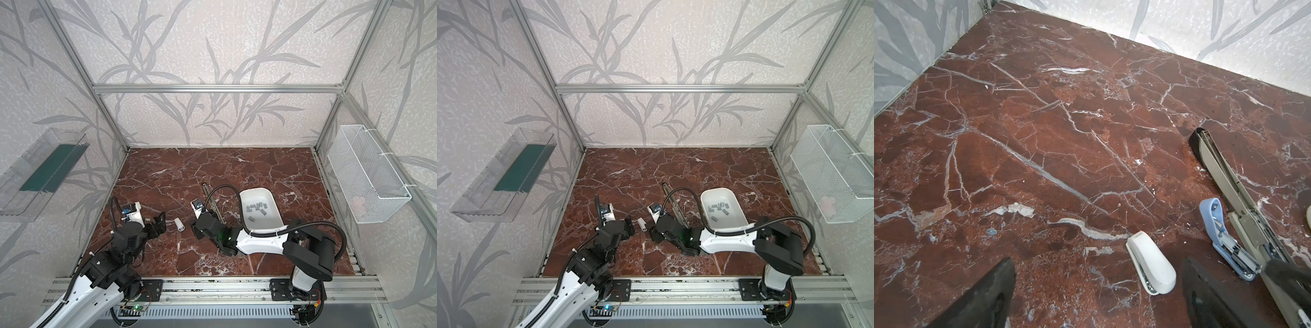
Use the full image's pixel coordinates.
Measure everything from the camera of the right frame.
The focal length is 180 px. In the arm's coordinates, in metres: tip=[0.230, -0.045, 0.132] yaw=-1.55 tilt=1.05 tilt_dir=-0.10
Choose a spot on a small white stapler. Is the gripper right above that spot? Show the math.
Small white stapler: at (1150, 264)
Where the gripper would land: (1071, 280)
Gap right in the image ≈ 0.079 m
Gap up in the image ≈ 0.012 m
Image right, in the arm's axes = (cos(yaw), sin(yaw)) = (cos(-1.55), sin(-1.55)) = (0.021, -1.000)
Image up, in the arm's axes = (-sin(yaw), cos(yaw)) = (1.000, 0.021)
Move = gap right × image right + gap up × image up = 0.079 × (0.021, -1.000) + 0.012 × (1.000, 0.021) = (0.014, -0.079) m
Target = tip + move = (0.230, -0.045) + (0.014, -0.079) = (0.244, -0.124) m
Length of the move = √(0.014² + (-0.079)²) = 0.080 m
Lined up (within 0.02 m)? 0.080 ≥ 0.02, so no
